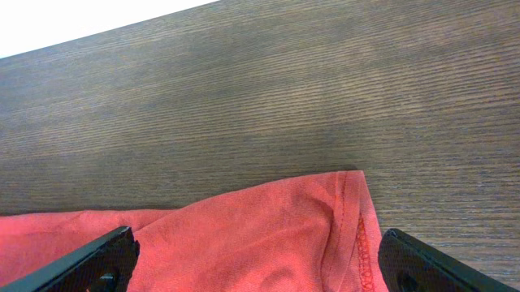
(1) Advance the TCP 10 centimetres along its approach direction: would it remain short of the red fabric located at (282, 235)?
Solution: no
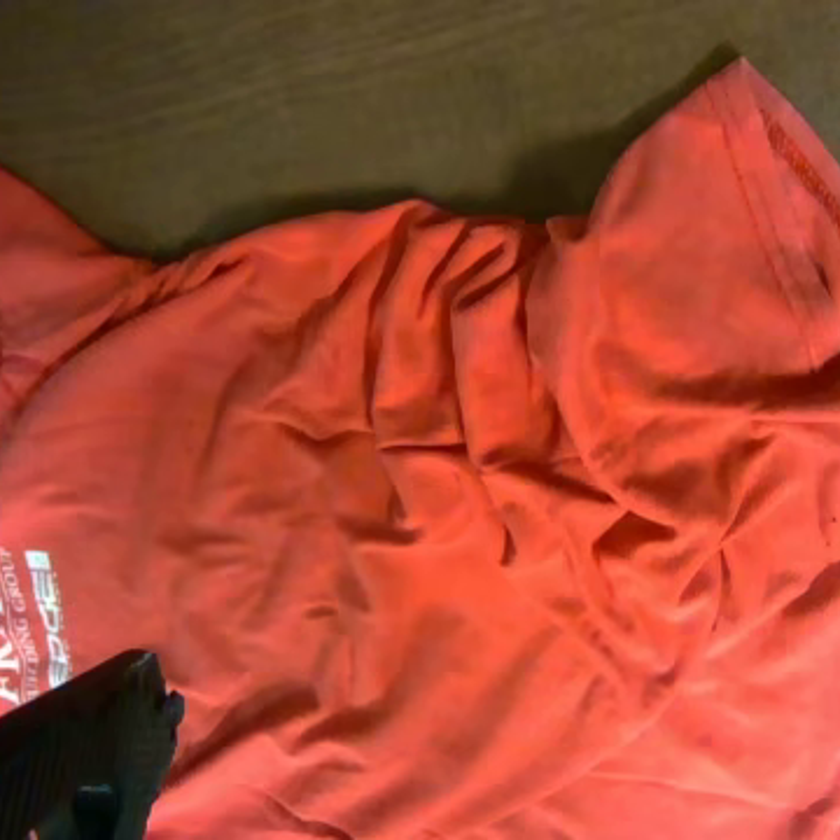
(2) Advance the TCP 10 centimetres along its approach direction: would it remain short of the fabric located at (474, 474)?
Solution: yes
